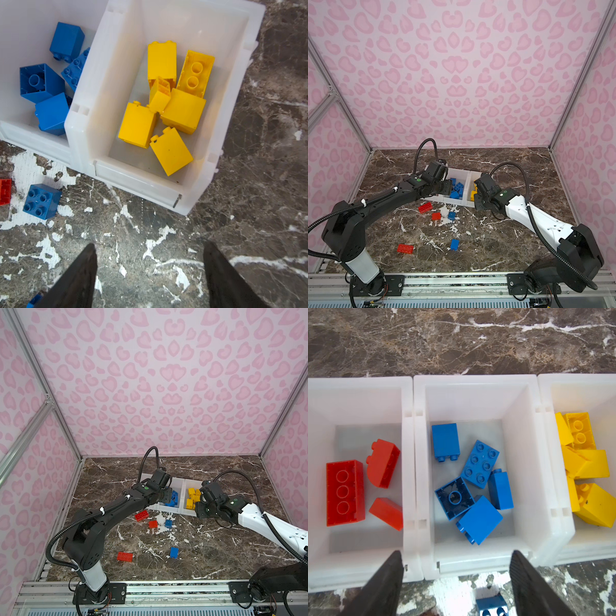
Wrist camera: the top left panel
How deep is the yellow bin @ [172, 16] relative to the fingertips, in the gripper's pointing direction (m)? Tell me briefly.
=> Still 0.144m.
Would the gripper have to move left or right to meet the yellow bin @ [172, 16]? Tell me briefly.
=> Right, as far as I can tell.
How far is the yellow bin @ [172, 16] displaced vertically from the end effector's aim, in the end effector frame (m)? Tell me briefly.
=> Around 0.124m up, I think.
